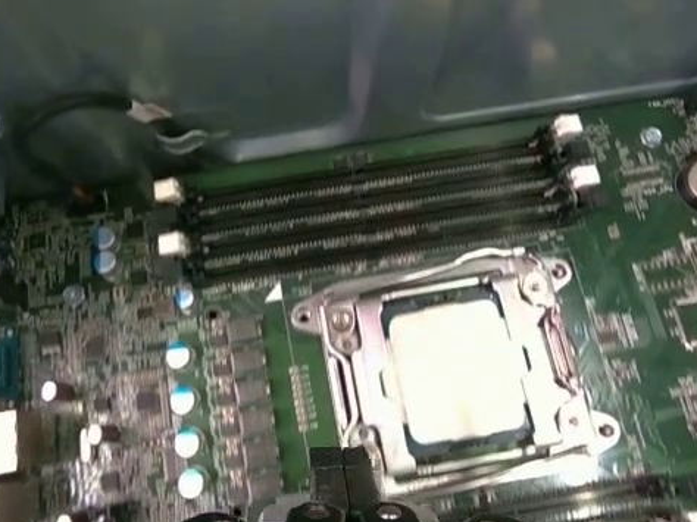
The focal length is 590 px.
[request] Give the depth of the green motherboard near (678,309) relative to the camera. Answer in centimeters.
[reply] approximately 21.8 centimeters
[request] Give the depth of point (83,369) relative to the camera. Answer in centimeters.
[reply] approximately 20.0 centimeters
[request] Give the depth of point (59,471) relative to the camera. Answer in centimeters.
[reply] approximately 19.1 centimeters
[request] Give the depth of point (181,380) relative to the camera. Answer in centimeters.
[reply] approximately 20.0 centimeters
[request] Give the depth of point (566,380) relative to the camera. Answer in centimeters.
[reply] approximately 20.3 centimeters
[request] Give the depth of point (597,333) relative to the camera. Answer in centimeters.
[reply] approximately 21.4 centimeters
